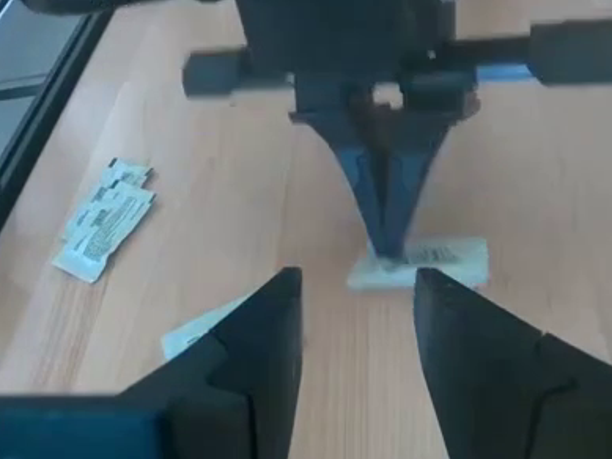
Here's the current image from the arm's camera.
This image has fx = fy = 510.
pixel (518, 137) depth: 26.9 cm
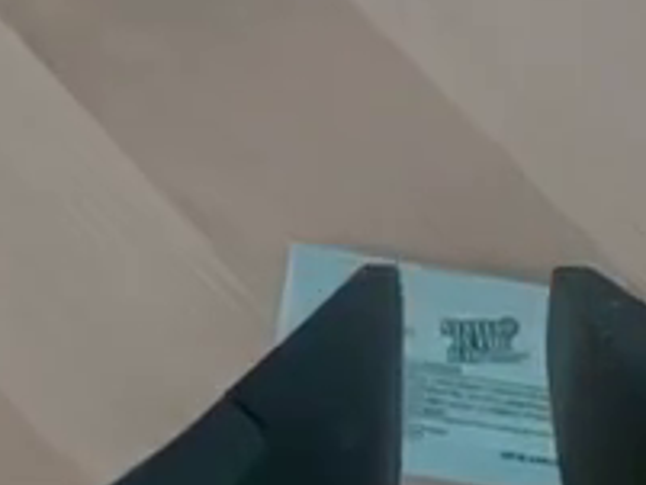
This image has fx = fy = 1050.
pixel (220, 319) depth: 18.8 cm
